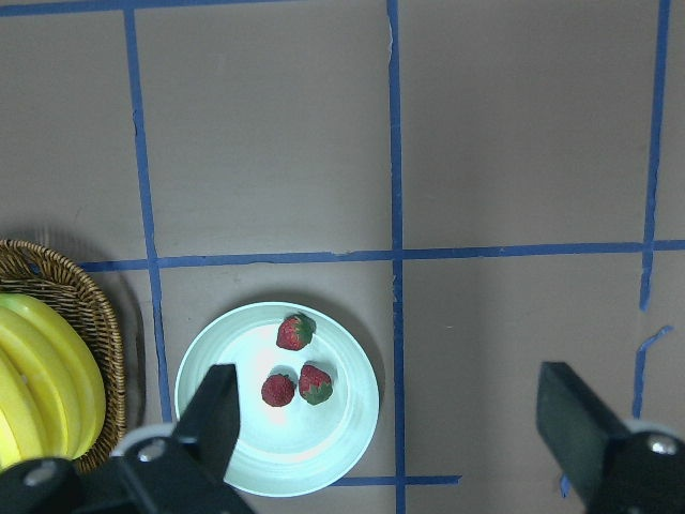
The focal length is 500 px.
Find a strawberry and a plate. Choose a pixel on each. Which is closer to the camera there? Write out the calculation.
Strawberry: at (295, 331), depth ≈ 46.2 cm
Plate: at (298, 447), depth ≈ 50.9 cm
Depths: 46.2 < 50.9
Closer: strawberry
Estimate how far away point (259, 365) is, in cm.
49.7
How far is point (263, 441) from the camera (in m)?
0.509
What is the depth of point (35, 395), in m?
0.420
